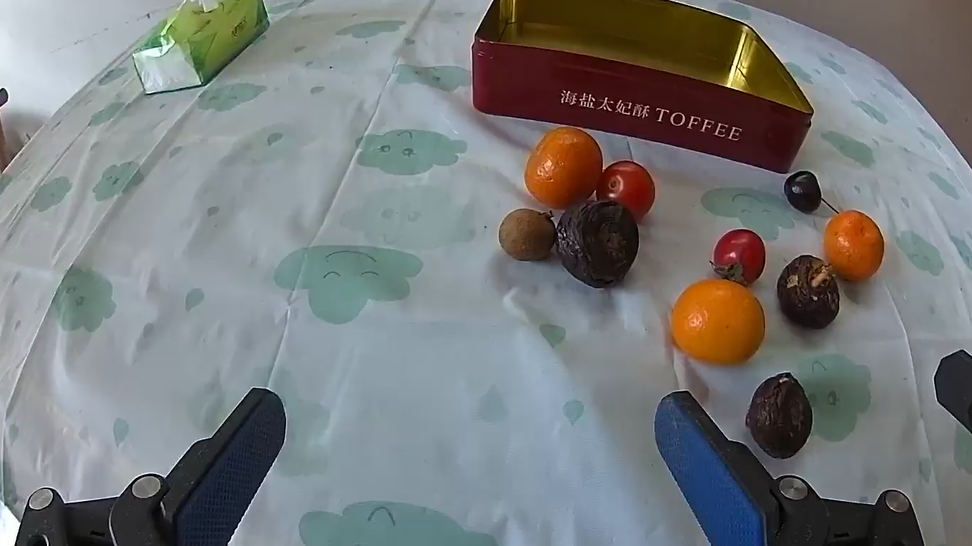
- Suppose the red fruit at (738, 256) is moved to where the small round brown fruit at (528, 234) now sits. Which way does it go in the image, left or right?
= left
- From the camera's own point of view, is the red fruit at (738, 256) toward its right or left?
= right
